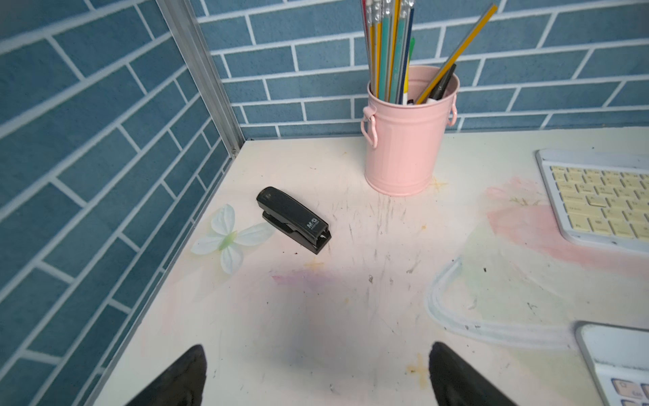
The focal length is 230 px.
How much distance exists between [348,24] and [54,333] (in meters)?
0.50

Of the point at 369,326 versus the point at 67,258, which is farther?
the point at 67,258

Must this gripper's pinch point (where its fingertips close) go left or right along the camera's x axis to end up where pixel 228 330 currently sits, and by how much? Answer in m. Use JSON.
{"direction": "left", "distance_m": 0.091}

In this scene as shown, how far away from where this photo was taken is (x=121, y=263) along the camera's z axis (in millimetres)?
298

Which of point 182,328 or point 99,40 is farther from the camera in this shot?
point 99,40

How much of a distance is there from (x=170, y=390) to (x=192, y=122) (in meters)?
0.43

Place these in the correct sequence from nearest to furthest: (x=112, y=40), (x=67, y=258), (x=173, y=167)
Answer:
(x=67, y=258) < (x=112, y=40) < (x=173, y=167)

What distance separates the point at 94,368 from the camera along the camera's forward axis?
26.7 cm

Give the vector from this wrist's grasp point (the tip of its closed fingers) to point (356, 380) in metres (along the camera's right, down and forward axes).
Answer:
(0.033, 0.079, 0.096)

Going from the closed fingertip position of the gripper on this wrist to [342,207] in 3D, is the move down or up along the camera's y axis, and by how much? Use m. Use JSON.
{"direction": "up", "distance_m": 0.062}

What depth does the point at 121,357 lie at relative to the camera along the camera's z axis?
0.23 metres

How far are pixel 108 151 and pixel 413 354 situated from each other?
398 mm

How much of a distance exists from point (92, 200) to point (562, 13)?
0.61 metres

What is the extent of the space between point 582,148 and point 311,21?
42.0 cm

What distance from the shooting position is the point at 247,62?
39.5cm

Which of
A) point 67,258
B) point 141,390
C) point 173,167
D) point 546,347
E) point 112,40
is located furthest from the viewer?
point 173,167

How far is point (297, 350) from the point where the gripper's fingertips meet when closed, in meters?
0.14

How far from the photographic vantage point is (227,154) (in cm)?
49.9

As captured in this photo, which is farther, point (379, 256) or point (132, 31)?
point (132, 31)

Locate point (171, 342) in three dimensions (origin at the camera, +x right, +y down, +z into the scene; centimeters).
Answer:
(-15.1, 12.1, 23.4)

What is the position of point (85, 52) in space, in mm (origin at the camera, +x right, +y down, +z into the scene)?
(-259, -172, 254)

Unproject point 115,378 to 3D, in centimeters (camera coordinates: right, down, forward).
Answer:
(-20.0, 14.9, 22.3)

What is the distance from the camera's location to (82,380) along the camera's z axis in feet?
0.84

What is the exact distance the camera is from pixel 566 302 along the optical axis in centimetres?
20.4

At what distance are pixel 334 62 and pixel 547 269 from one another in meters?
0.38

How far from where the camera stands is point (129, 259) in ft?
1.00

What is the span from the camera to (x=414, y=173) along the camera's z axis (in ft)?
0.92
